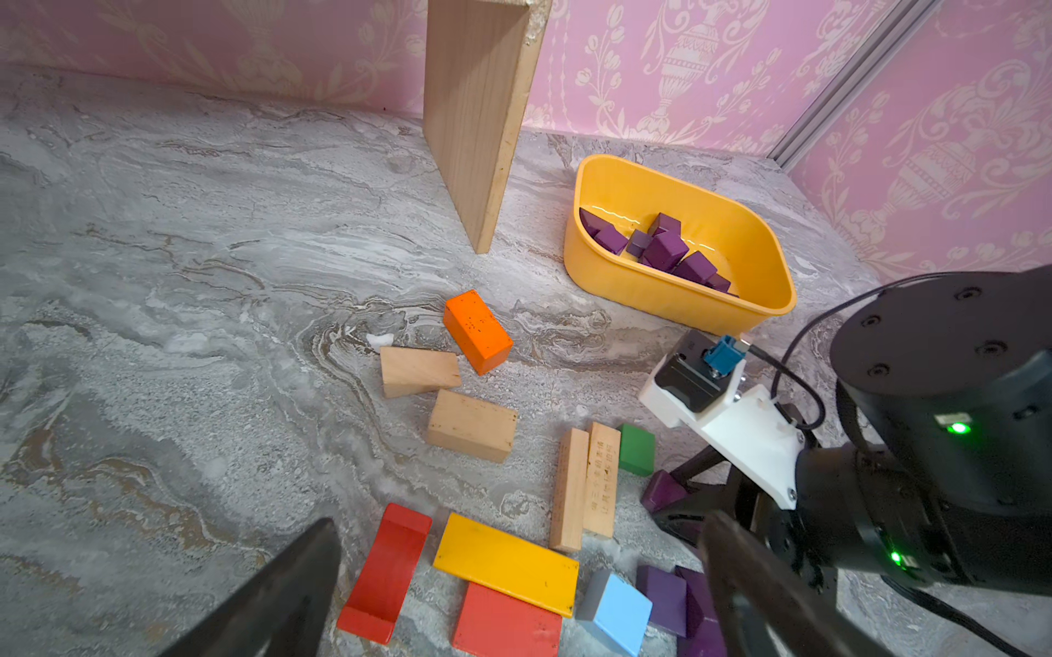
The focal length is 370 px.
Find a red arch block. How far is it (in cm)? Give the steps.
Position in the image: (388, 575)
Endpoints: (364, 565), (410, 582)
Size in pixels = sqrt((410 - 364)^2 + (582 - 565)^2) = 49 px
Physical size ≈ 2.8 cm
Distance = focal length * physical size / size in pixels = 370 * 2.8 / 49 = 21.1 cm
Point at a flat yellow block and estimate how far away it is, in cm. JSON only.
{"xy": [506, 554], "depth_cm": 23.3}
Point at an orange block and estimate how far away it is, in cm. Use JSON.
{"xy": [476, 332], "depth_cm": 29.8}
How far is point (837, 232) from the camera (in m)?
0.622
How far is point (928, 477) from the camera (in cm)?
13.6
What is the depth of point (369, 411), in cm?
27.2
